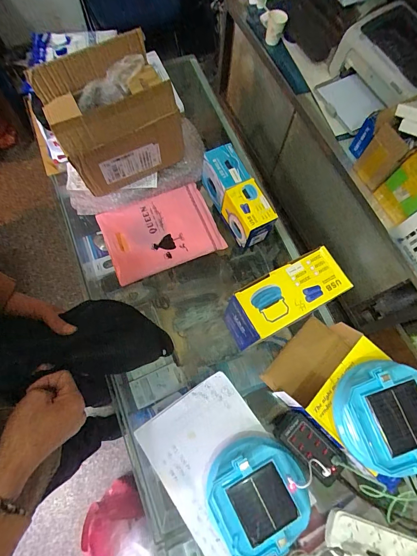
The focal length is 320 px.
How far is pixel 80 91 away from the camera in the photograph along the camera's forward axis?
639 mm

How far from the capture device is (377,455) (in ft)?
1.627

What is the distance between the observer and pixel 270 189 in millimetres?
1631

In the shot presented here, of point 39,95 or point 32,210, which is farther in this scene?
point 32,210

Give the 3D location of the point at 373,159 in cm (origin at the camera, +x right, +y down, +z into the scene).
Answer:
(52.9, -38.0, 103.4)

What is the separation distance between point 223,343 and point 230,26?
4.403ft

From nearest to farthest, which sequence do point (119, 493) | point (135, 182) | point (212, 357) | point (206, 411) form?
1. point (206, 411)
2. point (135, 182)
3. point (212, 357)
4. point (119, 493)

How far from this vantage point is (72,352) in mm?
471

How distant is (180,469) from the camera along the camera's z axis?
0.611m

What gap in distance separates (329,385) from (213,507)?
0.936 ft

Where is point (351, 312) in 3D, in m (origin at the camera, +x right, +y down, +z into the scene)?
(0.627, 0.152, 1.413)

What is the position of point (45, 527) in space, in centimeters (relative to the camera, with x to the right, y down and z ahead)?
(-62.5, 95.9, 123.6)

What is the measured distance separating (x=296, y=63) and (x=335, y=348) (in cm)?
116.0

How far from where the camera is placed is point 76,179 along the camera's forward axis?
765 millimetres

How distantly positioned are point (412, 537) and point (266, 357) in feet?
1.437

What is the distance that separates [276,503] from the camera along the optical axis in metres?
0.535

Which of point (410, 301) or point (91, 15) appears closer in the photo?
point (410, 301)

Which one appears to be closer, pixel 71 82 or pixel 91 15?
pixel 71 82

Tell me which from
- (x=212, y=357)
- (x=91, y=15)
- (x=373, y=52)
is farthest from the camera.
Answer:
(x=91, y=15)

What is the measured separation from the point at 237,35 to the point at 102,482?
1860 mm

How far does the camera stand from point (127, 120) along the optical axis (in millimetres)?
585

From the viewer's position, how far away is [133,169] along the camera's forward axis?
70.9 cm

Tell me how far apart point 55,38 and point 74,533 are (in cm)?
161.5
